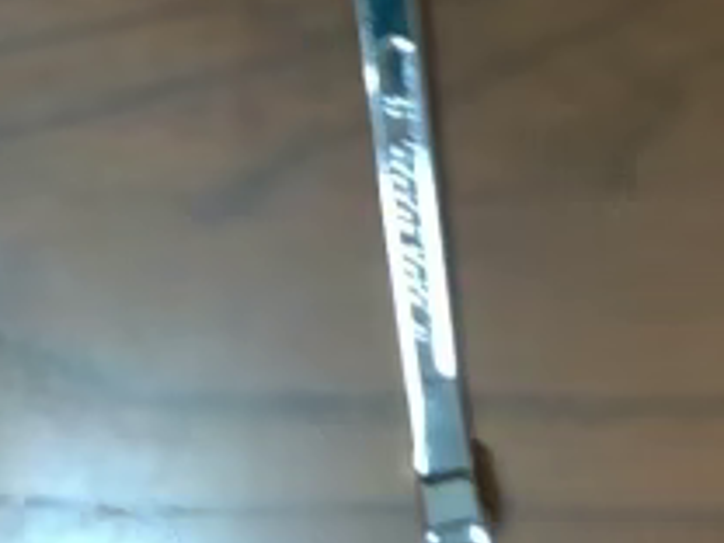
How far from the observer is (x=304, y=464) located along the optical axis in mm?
228

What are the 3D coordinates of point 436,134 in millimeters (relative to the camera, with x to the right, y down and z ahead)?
(14, -26, 208)

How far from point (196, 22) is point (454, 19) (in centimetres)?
4.6

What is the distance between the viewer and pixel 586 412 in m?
0.23

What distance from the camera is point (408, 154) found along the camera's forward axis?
199 mm

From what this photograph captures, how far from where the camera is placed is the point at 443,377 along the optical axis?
0.714ft

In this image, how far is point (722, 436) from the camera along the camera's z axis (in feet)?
0.77

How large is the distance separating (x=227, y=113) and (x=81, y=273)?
4.0 cm

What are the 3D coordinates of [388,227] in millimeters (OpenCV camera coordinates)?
(5, -8, 205)

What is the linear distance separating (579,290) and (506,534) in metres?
0.05

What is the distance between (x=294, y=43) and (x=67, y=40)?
40 millimetres

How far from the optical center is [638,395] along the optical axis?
9.07 inches

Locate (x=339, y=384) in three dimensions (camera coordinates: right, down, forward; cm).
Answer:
(-0.4, 2.2, 22.3)

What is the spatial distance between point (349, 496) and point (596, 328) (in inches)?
2.35

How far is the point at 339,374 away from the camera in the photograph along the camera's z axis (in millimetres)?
223

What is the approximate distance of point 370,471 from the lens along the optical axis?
23.0 centimetres

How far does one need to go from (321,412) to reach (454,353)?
29 millimetres

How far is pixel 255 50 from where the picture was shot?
201mm
